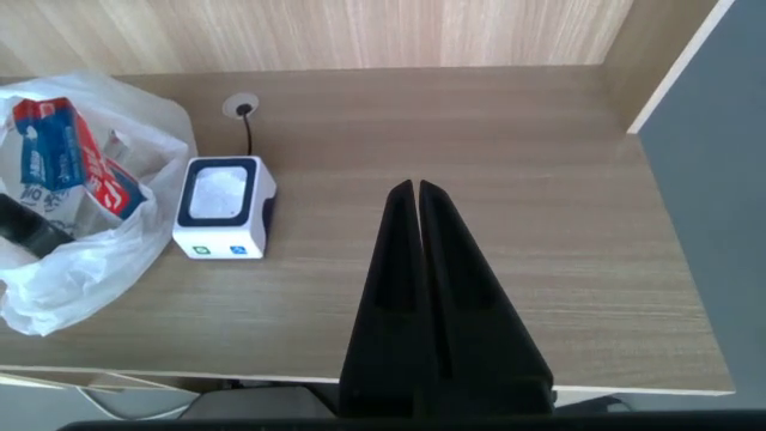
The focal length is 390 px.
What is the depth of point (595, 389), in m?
0.394
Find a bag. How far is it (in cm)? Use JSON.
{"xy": [62, 286], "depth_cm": 40.0}
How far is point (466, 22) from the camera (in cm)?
55.4
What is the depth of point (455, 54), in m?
0.604
